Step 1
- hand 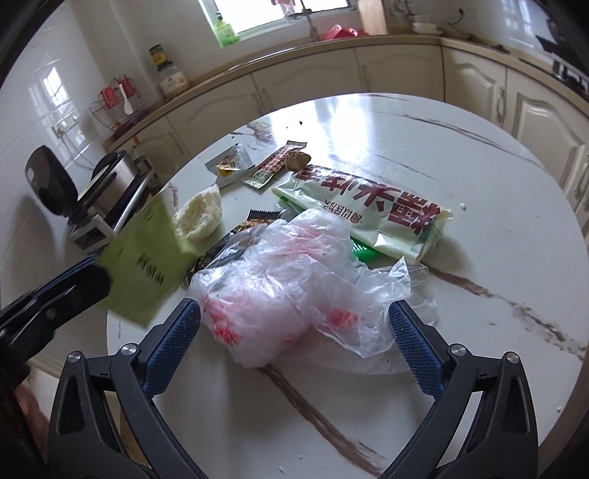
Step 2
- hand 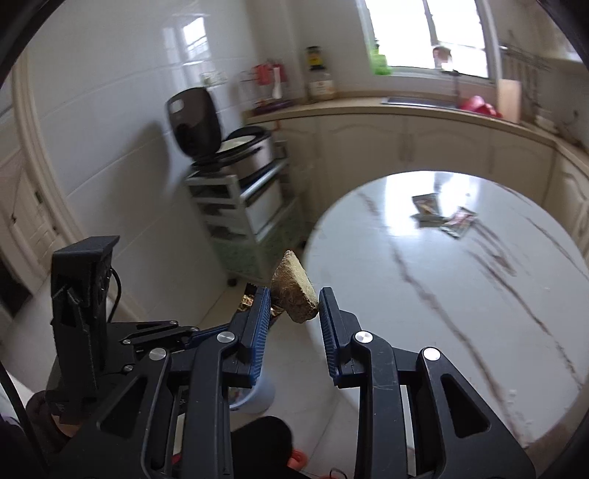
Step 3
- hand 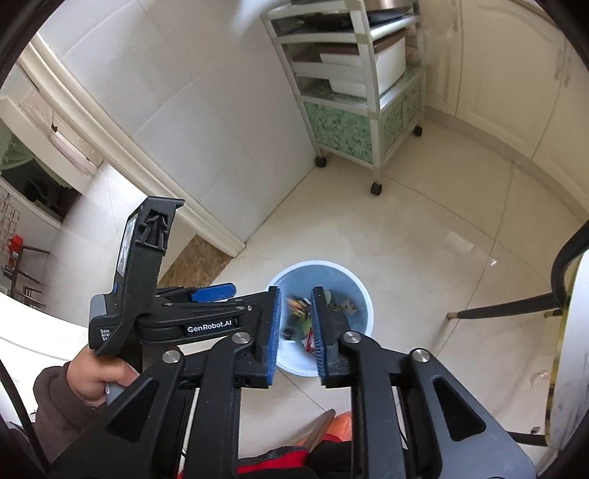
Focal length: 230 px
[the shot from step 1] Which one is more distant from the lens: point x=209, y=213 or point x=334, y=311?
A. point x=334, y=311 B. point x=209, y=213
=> B.
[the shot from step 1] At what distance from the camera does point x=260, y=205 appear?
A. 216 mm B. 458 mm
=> A.
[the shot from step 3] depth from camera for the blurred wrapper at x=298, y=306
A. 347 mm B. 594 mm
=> B.
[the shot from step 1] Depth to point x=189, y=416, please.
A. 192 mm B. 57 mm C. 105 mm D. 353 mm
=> C.
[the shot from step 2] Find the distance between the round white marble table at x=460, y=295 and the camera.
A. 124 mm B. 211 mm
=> B.
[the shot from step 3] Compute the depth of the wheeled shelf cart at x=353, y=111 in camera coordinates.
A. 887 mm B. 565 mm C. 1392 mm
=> B.
